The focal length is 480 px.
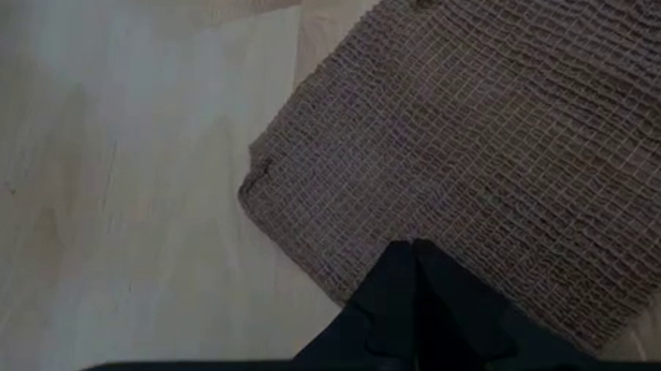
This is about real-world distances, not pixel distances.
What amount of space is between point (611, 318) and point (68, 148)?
179mm

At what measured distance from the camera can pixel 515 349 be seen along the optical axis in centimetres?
5.8

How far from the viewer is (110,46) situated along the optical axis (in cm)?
18.2

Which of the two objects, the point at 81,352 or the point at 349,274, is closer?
the point at 349,274

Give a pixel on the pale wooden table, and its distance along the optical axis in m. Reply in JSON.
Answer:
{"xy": [87, 181], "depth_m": 0.169}

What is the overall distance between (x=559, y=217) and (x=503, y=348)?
0.05m

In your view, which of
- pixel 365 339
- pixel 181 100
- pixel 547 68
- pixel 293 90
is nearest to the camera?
pixel 365 339

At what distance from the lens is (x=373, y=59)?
0.13 m

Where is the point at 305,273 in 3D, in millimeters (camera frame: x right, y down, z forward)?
(-6, 22, 121)

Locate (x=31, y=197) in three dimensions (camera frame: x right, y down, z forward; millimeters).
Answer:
(-109, 4, 181)

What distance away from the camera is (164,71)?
0.542ft

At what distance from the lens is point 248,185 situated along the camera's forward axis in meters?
0.14

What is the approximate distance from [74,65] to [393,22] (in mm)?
132

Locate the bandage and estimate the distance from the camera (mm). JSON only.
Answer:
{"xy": [538, 107], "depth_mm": 104}

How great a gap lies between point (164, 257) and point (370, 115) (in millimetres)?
74

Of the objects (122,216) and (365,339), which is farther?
(122,216)

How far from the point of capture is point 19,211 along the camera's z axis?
0.596 feet

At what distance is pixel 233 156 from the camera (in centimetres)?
14.2

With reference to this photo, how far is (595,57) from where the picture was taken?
101 millimetres
